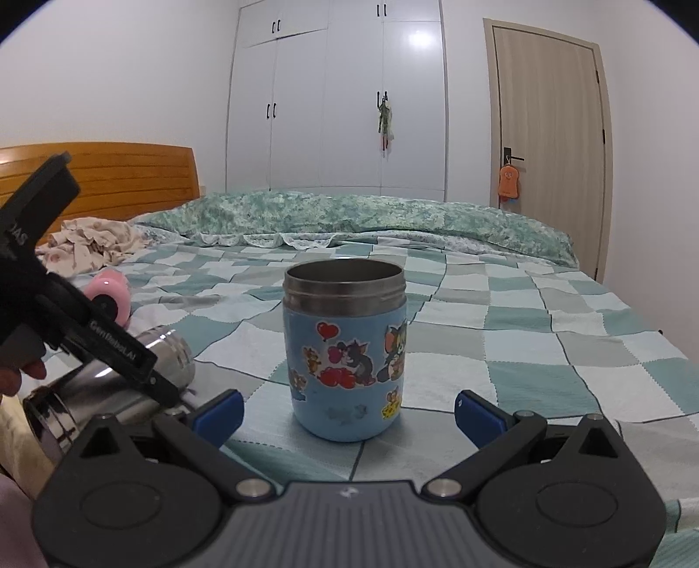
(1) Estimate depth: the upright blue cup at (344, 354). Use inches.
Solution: I'd estimate 7.3 inches.
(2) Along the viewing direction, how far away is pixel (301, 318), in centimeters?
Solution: Around 18.9 centimeters.
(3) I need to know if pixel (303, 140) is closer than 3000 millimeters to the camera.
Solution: Yes
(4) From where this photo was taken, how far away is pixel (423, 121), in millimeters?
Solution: Approximately 1891 millimeters.
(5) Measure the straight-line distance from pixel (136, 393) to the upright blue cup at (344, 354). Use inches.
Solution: Just about 5.9 inches.
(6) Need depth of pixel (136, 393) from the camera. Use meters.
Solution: 0.184 meters or so.
